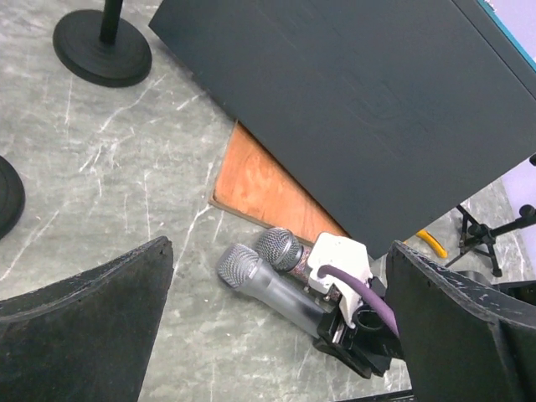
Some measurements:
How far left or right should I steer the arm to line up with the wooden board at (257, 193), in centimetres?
Left by 4.5 cm.

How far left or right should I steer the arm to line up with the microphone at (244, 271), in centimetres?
Left by 4.8 cm.

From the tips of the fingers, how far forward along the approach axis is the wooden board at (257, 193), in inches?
9.1 in.

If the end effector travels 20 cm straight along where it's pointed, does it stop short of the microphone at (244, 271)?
No.

